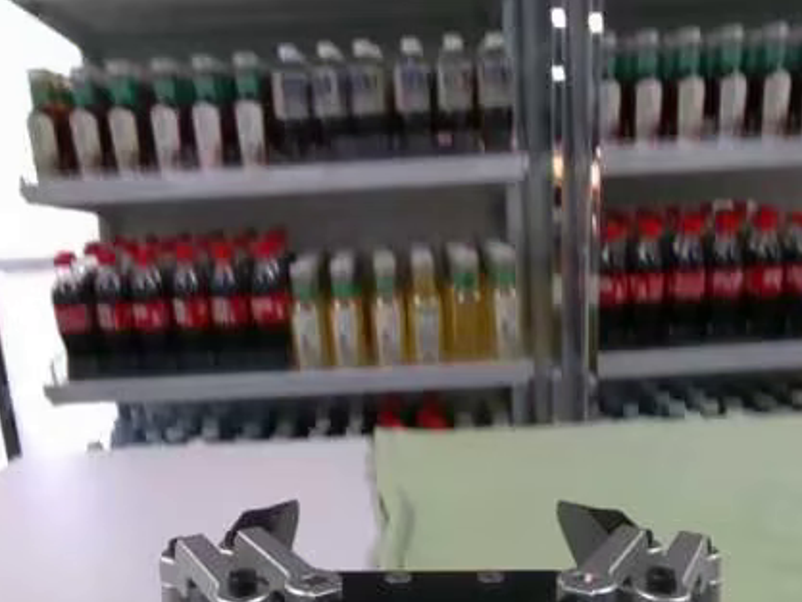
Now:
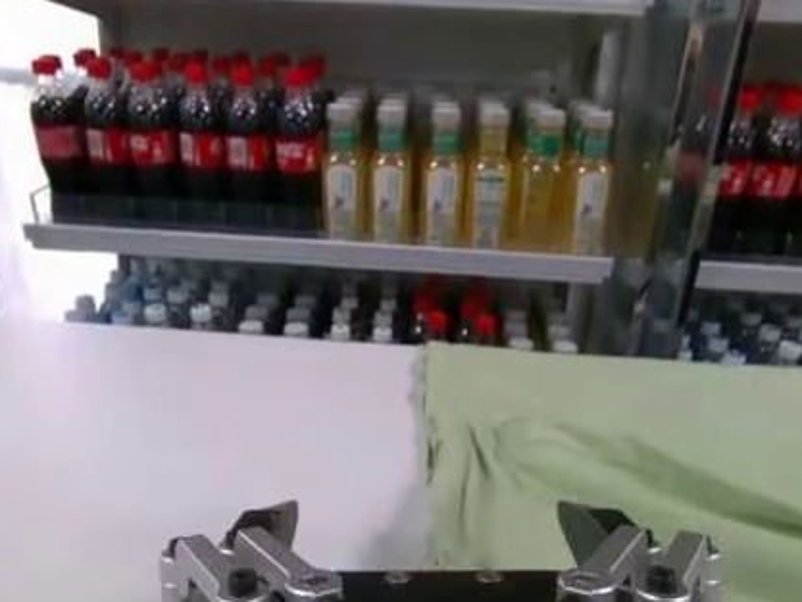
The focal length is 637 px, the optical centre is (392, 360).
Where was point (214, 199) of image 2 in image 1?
[204, 350]
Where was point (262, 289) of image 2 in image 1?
[247, 420]
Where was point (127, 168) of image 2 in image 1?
[132, 332]
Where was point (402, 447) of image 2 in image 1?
[355, 493]
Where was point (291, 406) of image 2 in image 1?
[280, 479]
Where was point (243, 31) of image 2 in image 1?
[217, 214]
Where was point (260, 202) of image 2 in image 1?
[242, 348]
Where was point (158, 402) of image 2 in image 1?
[190, 486]
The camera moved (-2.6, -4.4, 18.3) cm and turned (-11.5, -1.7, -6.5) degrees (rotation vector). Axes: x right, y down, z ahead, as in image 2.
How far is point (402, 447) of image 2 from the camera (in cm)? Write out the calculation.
Same point in image 1: (355, 493)
Lens distortion: small
Without the rotation = (355, 493) rotated by (11.5, 1.7, 6.5) degrees = (367, 360)
Disparity in y = 360 - 447 = -87 px
Pixels from centre = 360 - 360 = 0 px
Depth = (focal length * move down - pixels from centre * move ahead) / disparity = (637 * (-4.4) - 0 * 18.3) / (-87) = (-2802.8 - 0) / (-87) = -2802.8 / (-87) = 32.2 cm
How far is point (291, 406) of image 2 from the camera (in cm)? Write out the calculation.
Same point in image 1: (280, 479)
Lens distortion: small
Without the rotation = (280, 479) rotated by (11.5, 1.7, 6.5) degrees = (296, 338)
Disparity in y = 338 - 406 = -68 px
Pixels from centre = 338 - 360 = -22 px
Depth = (focal length * move down - pixels from centre * move ahead) / disparity = (637 * (-4.4) - (-22) * 18.3) / (-68) = (-2802.8 - (-402.6)) / (-68) = -2400.2 / (-68) = 35.3 cm
